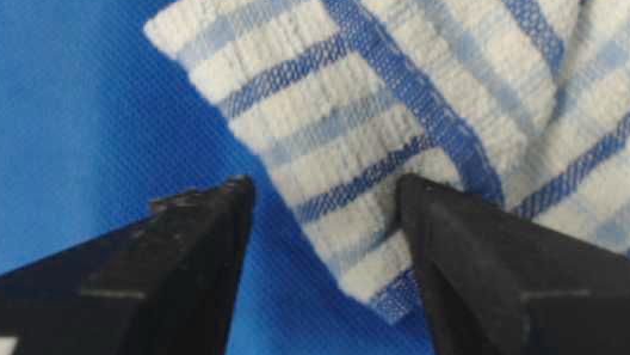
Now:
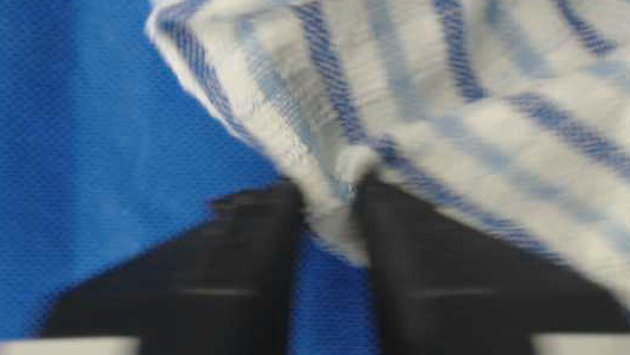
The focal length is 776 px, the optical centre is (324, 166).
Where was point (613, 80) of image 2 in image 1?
out of view
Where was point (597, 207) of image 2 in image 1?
out of view
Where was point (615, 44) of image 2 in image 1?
out of view
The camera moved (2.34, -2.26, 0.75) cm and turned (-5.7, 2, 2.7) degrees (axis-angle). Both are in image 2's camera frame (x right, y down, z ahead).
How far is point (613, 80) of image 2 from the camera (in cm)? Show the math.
In image 1: out of view, so can't triangulate
Estimated depth: about 16.8 cm
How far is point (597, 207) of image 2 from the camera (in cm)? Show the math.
In image 1: out of view, so can't triangulate
Estimated depth: about 16.9 cm
